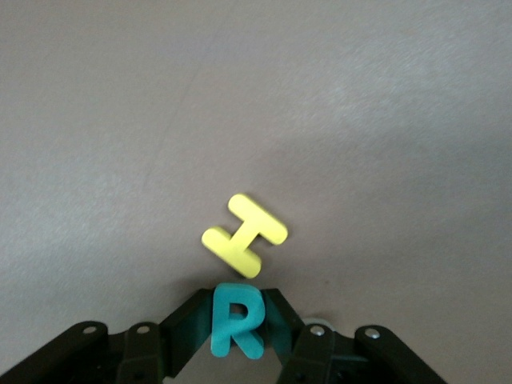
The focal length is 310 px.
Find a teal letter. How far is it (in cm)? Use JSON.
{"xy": [228, 324], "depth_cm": 14.3}
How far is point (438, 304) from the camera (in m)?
0.150
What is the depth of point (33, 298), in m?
0.154
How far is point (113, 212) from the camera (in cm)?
15.2
